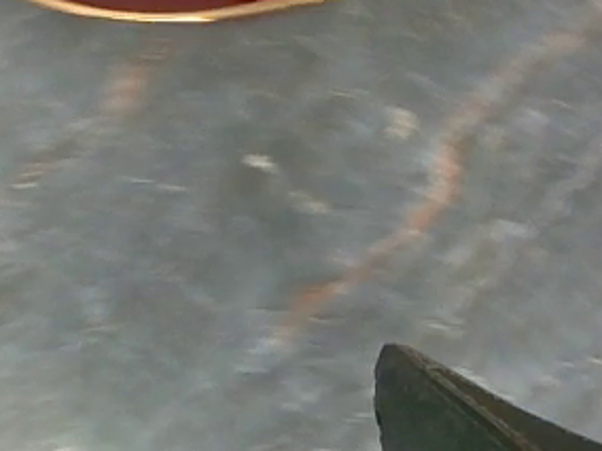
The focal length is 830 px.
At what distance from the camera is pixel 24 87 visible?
29.6 centimetres

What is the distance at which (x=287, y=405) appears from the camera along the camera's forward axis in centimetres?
27.4

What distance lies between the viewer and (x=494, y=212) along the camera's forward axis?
278 mm

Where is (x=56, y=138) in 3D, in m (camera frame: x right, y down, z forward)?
(-0.089, -0.032, 0.292)

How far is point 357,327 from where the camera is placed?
27.6cm

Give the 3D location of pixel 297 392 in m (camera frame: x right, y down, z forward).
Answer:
(-0.002, 0.055, 0.274)

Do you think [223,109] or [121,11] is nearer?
[121,11]

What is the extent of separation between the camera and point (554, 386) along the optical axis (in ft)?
0.884

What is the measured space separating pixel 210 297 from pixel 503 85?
117 millimetres

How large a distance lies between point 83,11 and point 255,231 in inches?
3.68

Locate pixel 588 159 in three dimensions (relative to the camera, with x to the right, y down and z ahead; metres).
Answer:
(0.088, -0.020, 0.278)

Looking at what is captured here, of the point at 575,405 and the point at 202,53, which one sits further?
the point at 202,53

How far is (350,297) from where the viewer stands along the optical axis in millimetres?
277

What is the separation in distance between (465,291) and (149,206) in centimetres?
10.8

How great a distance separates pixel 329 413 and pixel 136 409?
6.5cm

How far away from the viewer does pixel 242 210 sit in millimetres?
284

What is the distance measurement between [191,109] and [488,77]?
0.098m

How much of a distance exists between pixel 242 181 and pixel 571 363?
0.386 ft

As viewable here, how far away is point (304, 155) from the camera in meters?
0.285

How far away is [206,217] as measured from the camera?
0.285 meters
